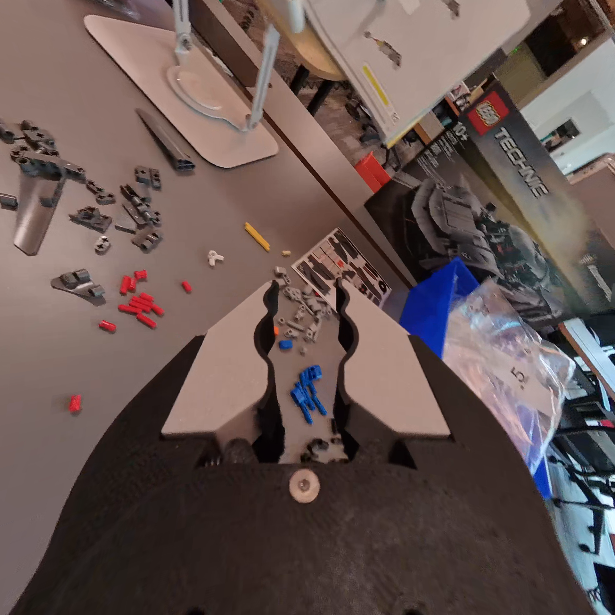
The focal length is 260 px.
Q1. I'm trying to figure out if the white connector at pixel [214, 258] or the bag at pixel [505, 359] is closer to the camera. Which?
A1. The white connector

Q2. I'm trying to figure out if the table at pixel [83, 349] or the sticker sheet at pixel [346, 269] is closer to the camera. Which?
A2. The table

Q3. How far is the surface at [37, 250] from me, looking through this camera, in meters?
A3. ~0.191 meters

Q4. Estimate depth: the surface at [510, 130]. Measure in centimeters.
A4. ~37.7 centimeters

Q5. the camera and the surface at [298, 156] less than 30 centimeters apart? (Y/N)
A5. N

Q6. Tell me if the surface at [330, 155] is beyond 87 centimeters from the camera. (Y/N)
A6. N

